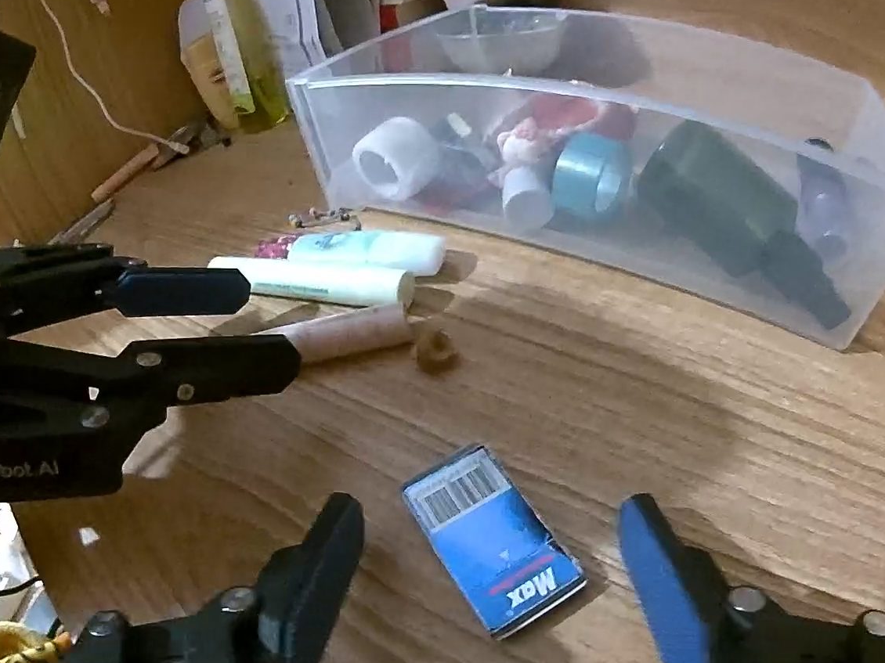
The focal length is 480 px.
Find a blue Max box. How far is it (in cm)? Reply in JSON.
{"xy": [493, 542], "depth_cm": 11.7}
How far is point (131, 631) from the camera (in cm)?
6.1
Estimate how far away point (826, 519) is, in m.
0.114
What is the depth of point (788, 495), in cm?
12.1
